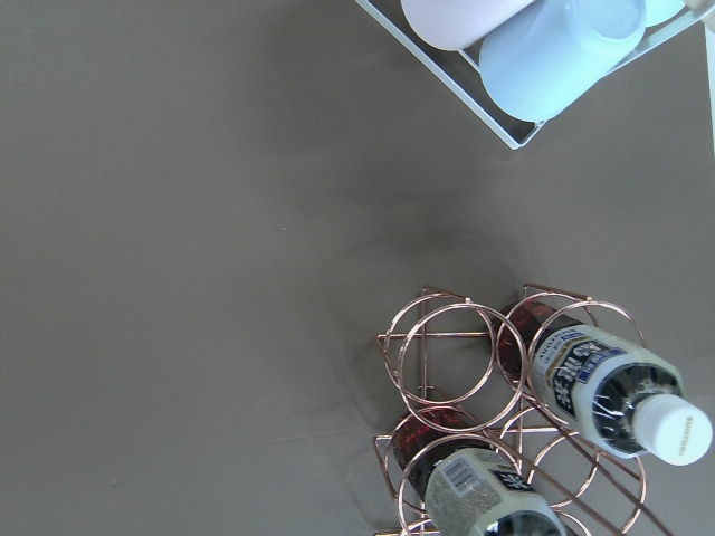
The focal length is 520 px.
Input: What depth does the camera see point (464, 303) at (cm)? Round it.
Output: Its depth is about 43 centimeters.
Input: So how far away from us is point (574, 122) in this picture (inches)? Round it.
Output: Maybe 17 inches.
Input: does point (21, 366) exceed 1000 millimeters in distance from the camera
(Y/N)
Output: N
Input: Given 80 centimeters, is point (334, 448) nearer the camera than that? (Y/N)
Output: Y
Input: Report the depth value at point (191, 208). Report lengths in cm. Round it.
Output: Somewhere near 41 centimeters.
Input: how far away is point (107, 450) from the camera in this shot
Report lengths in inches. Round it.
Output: Approximately 16 inches.
